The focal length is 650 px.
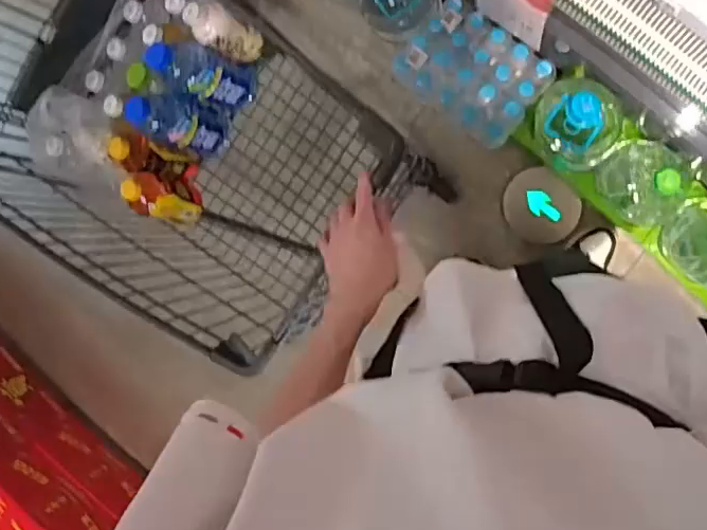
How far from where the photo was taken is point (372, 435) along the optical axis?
36.0 centimetres

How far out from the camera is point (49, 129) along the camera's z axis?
0.916m

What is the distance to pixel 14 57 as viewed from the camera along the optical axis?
0.888 m

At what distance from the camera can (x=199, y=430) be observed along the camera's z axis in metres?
0.395

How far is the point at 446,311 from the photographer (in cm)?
58.1

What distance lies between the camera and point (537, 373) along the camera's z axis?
0.466 metres

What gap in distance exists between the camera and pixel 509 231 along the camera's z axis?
57.02 inches

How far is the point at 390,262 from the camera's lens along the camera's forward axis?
2.193 feet

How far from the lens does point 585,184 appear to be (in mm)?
1325
